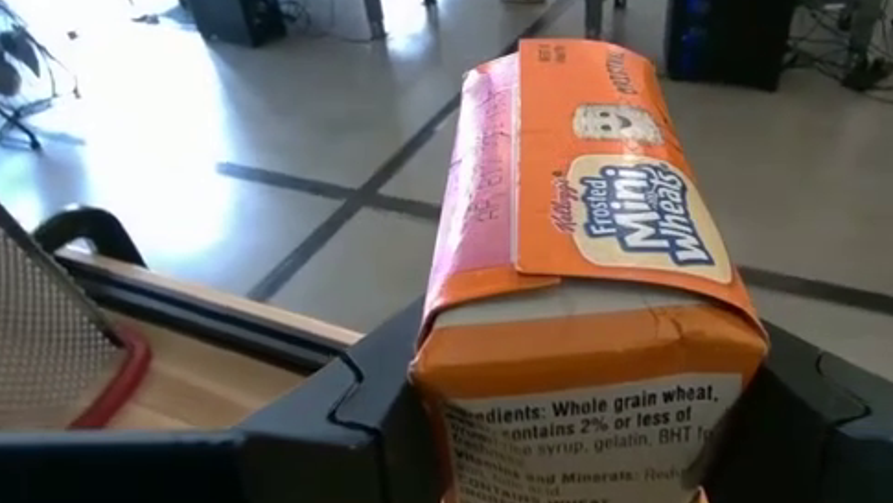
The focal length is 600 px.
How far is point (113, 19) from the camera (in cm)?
361.0
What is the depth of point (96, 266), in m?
0.448
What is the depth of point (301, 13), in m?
3.229
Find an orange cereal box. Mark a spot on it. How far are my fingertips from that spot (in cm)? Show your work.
Where the fingertips would meet: pixel (575, 308), depth ≈ 10.9 cm
Orange cereal box: pixel (591, 339), depth ≈ 6.6 cm
Ahead = object depth - fingertip depth = 6.6 - 10.9 = -4.3 cm
Right of the fingertips ≈ -0.2 cm
Down from the fingertips ≈ -0.4 cm
Total distance = sqrt(ahead^2 + right^2 + down^2) = sqrt((-4.3)^2 + (-0.2)^2 + (-0.4)^2) = 4.3 cm
